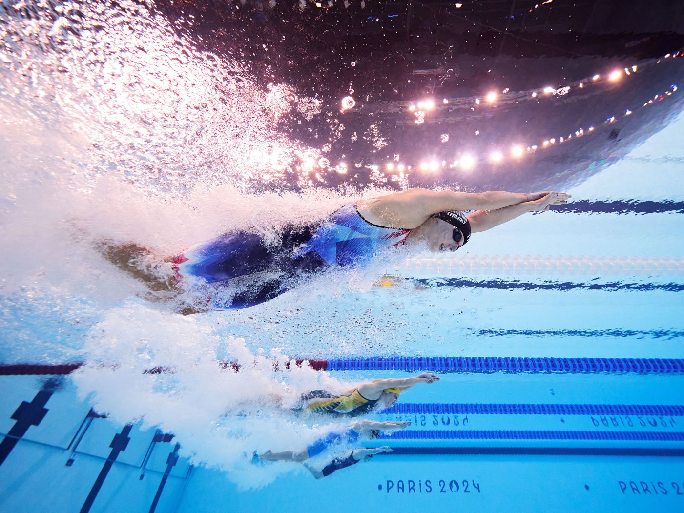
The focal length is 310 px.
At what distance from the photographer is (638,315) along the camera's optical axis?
14.6ft

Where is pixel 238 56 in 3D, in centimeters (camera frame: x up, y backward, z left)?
(148, -227, 77)

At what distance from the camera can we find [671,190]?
297 cm

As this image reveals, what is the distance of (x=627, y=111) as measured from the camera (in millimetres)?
2456

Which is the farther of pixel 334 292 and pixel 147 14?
pixel 334 292

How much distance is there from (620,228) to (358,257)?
10.4 ft

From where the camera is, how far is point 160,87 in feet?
8.04

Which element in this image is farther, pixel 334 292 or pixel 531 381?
pixel 531 381

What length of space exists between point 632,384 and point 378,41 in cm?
728

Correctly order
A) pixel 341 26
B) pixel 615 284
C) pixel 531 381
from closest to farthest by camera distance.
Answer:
pixel 341 26 → pixel 615 284 → pixel 531 381

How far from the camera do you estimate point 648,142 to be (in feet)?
8.36

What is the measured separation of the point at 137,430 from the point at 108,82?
475 centimetres

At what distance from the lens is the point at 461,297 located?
4.17 metres

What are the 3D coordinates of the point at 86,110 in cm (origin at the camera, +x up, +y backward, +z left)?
(120, -249, 209)

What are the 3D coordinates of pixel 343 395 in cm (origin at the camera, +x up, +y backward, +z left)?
(-179, -393, -2)

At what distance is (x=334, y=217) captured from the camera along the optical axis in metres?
2.17

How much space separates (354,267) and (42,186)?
2.70 meters

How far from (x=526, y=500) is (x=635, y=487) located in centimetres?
168

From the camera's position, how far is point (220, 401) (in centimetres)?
443

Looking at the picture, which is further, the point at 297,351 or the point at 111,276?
the point at 297,351

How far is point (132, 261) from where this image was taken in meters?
2.33

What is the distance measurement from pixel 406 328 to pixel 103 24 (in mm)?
4516

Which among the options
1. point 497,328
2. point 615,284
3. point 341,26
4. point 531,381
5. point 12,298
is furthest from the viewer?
point 531,381
